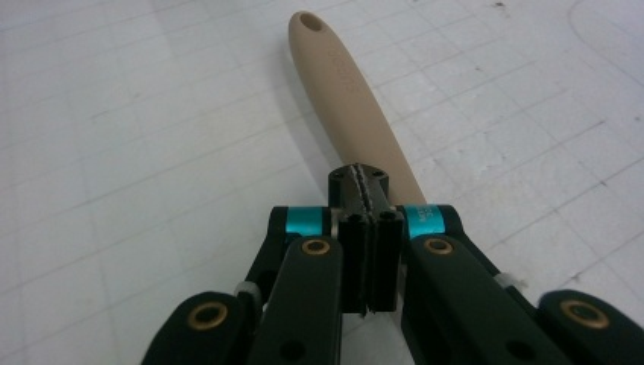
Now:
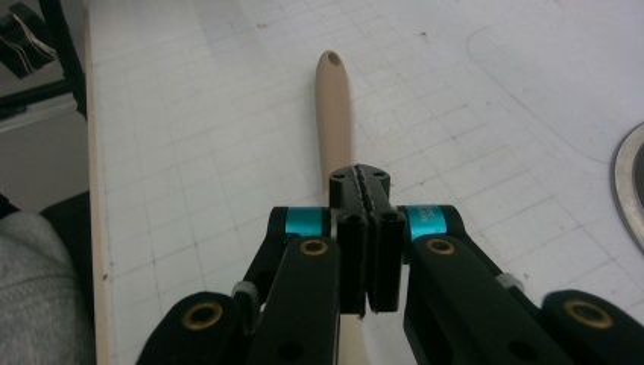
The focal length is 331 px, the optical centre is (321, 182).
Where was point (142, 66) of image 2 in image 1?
[33, 46]
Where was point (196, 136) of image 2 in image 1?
[136, 182]
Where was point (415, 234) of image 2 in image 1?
on the gripper
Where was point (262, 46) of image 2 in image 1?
[245, 17]
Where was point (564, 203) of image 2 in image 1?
out of view
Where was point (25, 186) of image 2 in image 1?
out of view
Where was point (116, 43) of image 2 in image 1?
out of view
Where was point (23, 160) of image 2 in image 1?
out of view
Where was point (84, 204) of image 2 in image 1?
out of view
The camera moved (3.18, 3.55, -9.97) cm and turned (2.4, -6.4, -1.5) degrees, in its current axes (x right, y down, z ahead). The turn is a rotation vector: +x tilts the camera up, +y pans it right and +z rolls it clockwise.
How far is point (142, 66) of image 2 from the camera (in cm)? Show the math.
Match in image 1: (33, 46)
Lens distortion: small
Without the rotation = (33, 46) rotated by (-2.4, 6.4, 1.5) degrees = (99, 66)
Shift in x = 99 − 142 = -43 px
Pixels from centre = 99 − 321 = -222 px
Depth = (focal length × move right − pixels from centre × move ahead) / shift = (331 × 3.18 − (-222) × (-9.97)) / (-43) = (1052.58 − 2213.34) / (-43) = -1160.76 / (-43) = 27.0 cm
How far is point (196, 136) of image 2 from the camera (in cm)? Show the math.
Match in image 1: (136, 182)
Lens distortion: small
Without the rotation = (136, 182) rotated by (-2.4, 6.4, 1.5) degrees = (182, 191)
Shift in y = 191 − 136 = 55 px
Pixels from centre = 191 − 182 = 9 px
Depth = (focal length × move down − pixels from centre × move ahead) / shift = (331 × 3.55 − 9 × (-9.97)) / 55 = (1175.05 − (-89.73)) / 55 = 1264.78 / 55 = 23.0 cm
